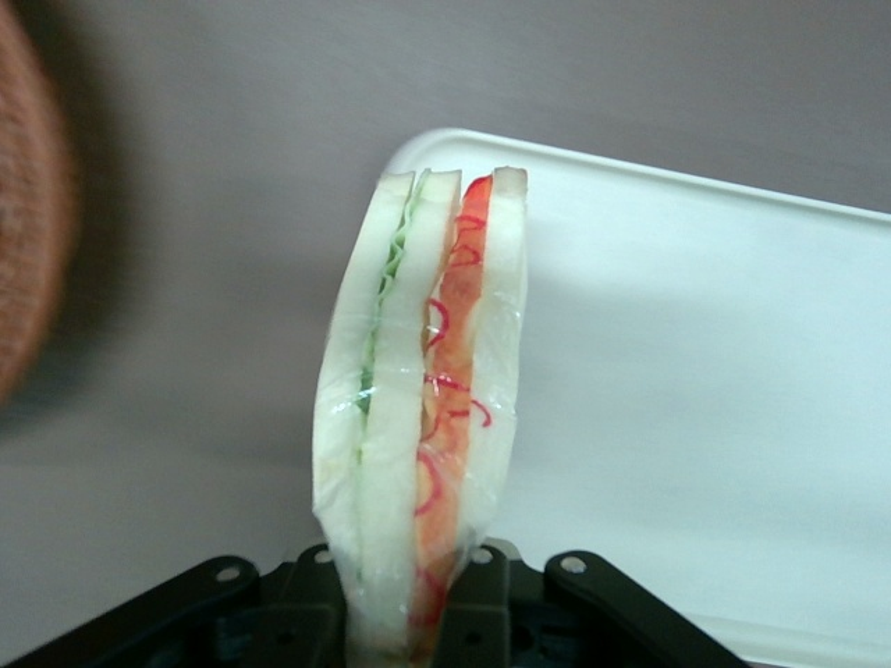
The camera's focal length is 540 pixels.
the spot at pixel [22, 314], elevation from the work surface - 5.9cm
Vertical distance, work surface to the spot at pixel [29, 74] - 5.9cm
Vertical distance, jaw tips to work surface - 13.1cm
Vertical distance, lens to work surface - 27.3cm
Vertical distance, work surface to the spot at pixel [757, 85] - 0.0cm
